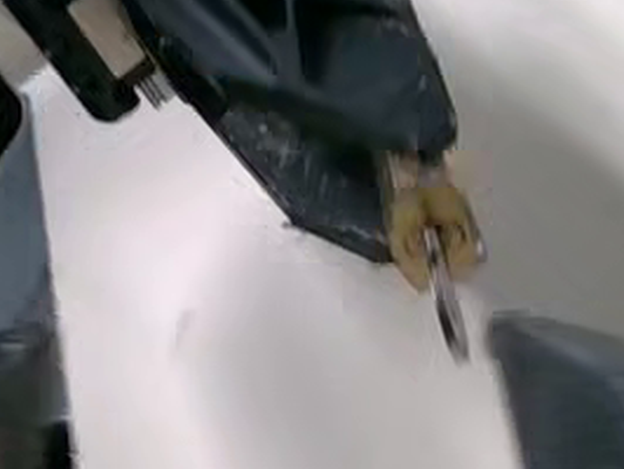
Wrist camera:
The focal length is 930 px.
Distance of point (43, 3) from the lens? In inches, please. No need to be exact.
6 inches.

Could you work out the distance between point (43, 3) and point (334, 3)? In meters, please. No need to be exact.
0.06 meters.

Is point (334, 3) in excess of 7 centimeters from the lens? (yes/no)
Yes.

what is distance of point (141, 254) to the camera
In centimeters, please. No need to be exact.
29 centimeters.

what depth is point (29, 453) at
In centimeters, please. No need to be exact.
8 centimeters.

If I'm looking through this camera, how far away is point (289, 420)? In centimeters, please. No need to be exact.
23 centimeters.

